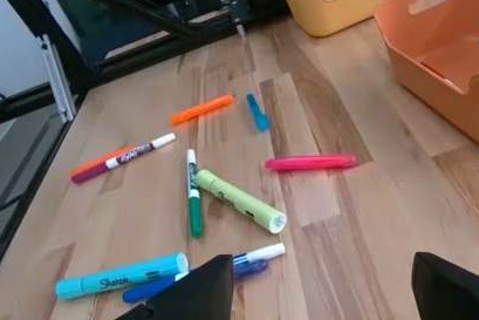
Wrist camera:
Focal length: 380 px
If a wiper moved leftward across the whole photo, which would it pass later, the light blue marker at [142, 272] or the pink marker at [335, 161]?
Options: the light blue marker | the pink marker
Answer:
the light blue marker
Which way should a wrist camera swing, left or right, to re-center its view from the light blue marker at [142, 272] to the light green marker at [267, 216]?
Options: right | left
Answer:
right
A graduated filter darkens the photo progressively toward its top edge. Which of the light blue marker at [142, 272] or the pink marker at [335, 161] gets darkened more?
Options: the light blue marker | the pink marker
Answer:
the pink marker
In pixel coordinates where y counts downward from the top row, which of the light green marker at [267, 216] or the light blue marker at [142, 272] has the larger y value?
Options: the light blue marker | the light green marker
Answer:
the light blue marker
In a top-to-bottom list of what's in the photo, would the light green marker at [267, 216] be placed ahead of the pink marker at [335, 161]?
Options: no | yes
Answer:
no
